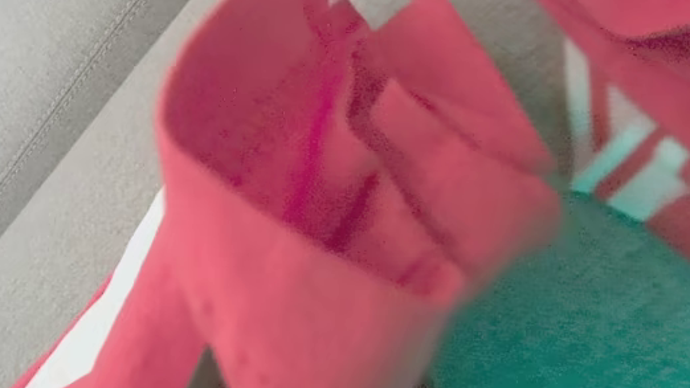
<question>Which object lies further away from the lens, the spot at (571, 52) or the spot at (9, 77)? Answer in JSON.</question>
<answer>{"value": "spot at (9, 77)"}</answer>
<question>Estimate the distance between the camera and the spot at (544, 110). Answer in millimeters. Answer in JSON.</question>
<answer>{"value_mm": 133}</answer>
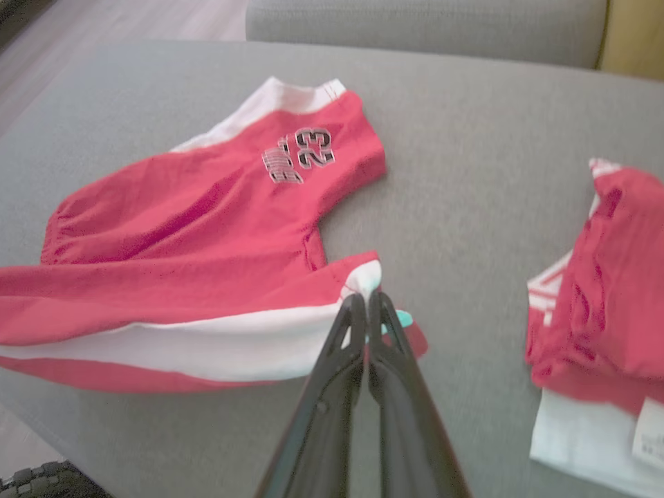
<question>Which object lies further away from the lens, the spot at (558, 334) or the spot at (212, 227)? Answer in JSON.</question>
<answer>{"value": "spot at (212, 227)"}</answer>
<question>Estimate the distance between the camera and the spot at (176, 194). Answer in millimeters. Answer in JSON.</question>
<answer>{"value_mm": 308}</answer>
